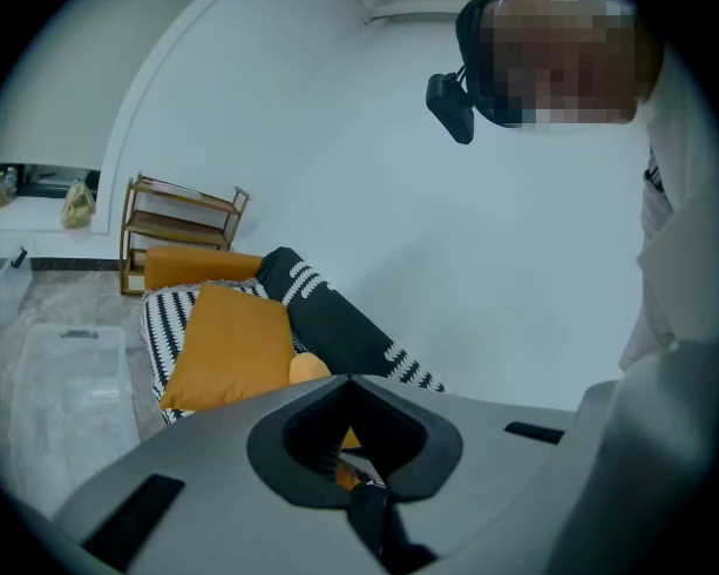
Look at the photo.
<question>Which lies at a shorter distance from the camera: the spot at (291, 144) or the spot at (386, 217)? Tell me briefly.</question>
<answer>the spot at (386, 217)</answer>
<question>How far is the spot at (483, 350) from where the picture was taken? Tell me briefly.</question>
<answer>547 millimeters.</answer>
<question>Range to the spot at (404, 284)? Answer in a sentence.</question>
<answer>It's roughly 679 millimeters from the lens.</answer>
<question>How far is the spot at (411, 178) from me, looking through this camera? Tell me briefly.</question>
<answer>Somewhere near 653 millimeters.</answer>
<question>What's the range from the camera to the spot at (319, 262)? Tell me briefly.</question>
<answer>Approximately 859 millimeters.</answer>
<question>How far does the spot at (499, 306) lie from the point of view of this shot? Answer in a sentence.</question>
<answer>It's about 528 millimeters away.</answer>
